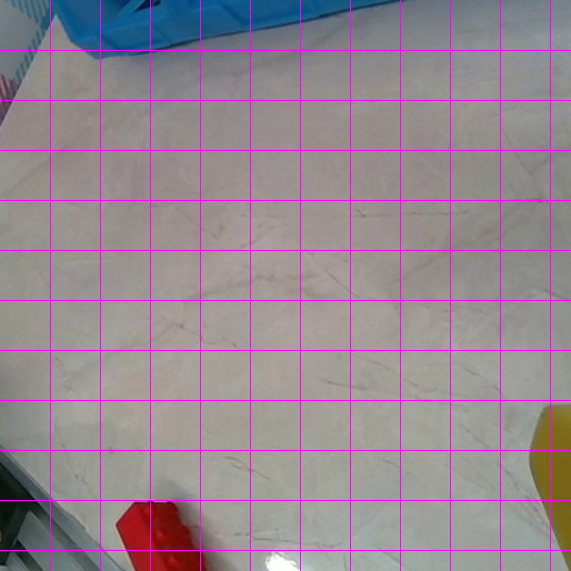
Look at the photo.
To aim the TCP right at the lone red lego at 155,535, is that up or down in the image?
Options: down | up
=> down
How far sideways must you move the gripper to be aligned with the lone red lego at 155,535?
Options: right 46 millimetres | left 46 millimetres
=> left 46 millimetres
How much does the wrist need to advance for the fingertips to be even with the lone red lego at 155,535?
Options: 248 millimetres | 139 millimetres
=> 139 millimetres
